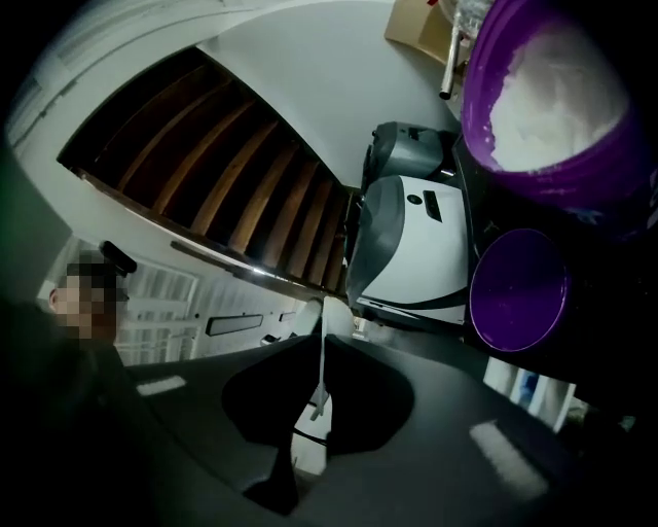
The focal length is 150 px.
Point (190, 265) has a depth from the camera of 1.102 m.
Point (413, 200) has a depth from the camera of 0.456 m.
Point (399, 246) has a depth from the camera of 0.407 m.
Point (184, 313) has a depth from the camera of 1.074 m.
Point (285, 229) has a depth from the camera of 1.240 m.
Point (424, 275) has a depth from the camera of 0.419 m.
